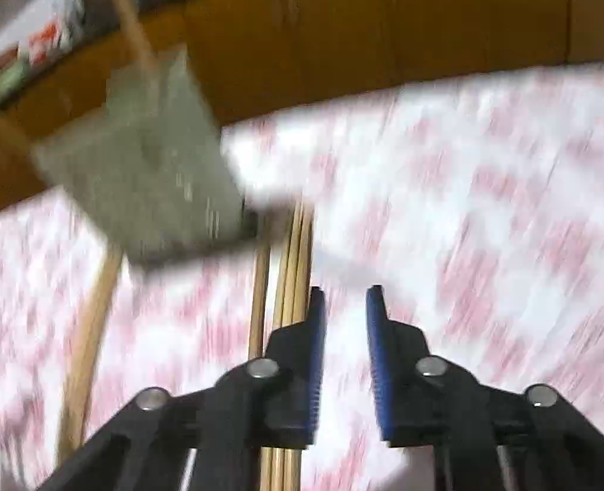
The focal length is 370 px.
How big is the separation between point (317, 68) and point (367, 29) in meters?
0.259

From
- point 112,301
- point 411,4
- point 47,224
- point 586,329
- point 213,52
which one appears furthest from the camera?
point 213,52

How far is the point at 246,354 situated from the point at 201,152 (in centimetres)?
13.6

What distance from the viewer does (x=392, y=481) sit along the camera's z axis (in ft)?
0.516

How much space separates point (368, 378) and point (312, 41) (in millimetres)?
1361

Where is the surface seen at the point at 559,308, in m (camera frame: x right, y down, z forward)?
(0.154, 0.043, 0.179)

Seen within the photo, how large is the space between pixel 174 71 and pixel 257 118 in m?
1.415

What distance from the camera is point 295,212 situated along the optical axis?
30.3cm

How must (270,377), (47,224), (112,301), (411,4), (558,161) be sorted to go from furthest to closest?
(411,4)
(47,224)
(112,301)
(558,161)
(270,377)

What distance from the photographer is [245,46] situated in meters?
1.275

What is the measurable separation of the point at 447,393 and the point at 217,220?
0.228m

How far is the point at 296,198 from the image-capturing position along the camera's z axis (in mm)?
314

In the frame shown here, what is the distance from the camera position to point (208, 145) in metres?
0.243

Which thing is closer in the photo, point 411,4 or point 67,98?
point 411,4

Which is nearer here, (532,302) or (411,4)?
(532,302)

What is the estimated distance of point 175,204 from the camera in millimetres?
255

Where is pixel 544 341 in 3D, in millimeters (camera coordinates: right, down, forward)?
(137, 60, 171)

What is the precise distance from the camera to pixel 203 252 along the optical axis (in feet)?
0.971

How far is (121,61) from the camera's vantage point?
4.271 ft

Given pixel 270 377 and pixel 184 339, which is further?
pixel 184 339

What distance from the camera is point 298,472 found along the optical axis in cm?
17.5

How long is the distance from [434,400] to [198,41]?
1.519 metres

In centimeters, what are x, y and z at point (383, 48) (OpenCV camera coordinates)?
(30.7, -77.2, 125.4)
